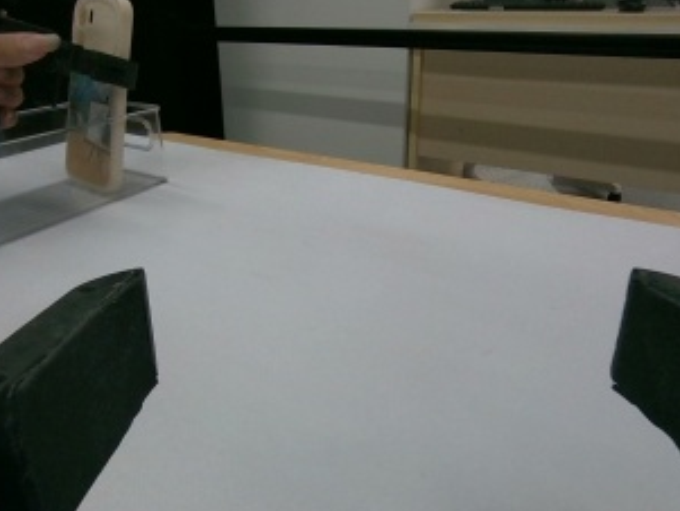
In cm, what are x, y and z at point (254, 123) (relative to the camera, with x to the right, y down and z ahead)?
(-31.8, -49.0, 181.9)

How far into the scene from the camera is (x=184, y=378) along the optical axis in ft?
0.778

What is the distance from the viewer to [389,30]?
1.161 metres

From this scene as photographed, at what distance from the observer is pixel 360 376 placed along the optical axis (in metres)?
0.237

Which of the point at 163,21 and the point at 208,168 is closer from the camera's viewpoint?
the point at 208,168

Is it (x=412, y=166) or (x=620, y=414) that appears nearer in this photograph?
(x=620, y=414)

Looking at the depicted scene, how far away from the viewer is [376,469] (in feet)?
0.625

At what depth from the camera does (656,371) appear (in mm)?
86

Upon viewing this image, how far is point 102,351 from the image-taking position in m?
0.075

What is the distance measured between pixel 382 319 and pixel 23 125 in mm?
374

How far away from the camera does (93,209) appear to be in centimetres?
43.2

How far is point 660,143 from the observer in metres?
1.252

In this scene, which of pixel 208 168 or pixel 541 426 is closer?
pixel 541 426

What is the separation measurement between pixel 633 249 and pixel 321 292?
0.226 meters

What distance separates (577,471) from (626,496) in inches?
0.68

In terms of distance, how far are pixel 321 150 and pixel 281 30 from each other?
49.6 centimetres

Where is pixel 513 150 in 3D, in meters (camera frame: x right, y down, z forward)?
(0.514, -0.311, 1.451)
